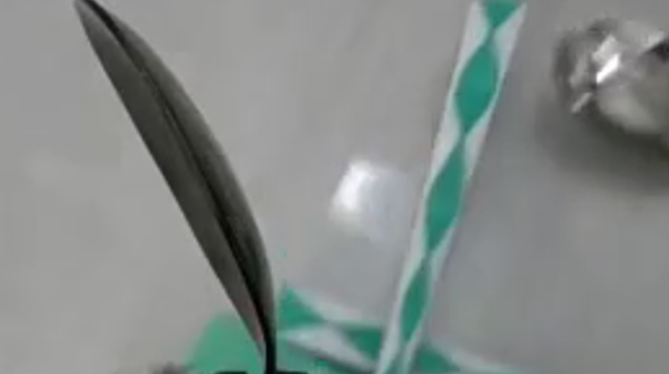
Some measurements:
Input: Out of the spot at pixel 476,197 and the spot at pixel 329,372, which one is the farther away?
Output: the spot at pixel 476,197
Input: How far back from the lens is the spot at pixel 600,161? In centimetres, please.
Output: 24.8 cm
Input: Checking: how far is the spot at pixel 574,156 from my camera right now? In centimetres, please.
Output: 24.9 cm
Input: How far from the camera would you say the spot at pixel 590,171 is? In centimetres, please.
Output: 24.7 cm
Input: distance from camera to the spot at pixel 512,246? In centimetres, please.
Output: 23.4 cm
